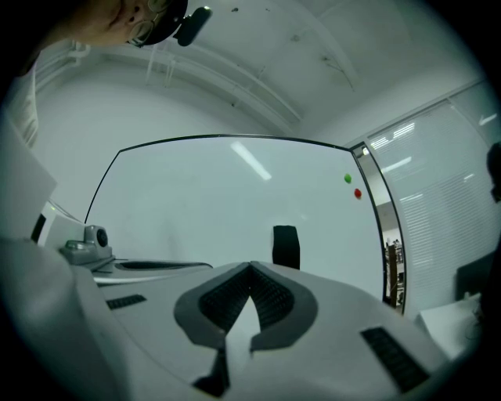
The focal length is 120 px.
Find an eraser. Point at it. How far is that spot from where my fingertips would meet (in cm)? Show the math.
Where the fingertips would meet: at (244, 256), depth: about 10.7 cm
Eraser: at (285, 247), depth: about 22.2 cm
Ahead = object depth - fingertip depth = 22.2 - 10.7 = 11.5 cm
Right of the fingertips: about 7.5 cm
Down from the fingertips: about 4.0 cm
Straight-line distance = sqrt(ahead^2 + right^2 + down^2) = sqrt(11.5^2 + 7.5^2 + 4.0^2) = 14.3 cm
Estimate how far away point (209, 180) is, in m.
0.32
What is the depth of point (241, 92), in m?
1.35
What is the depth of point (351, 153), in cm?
39.8
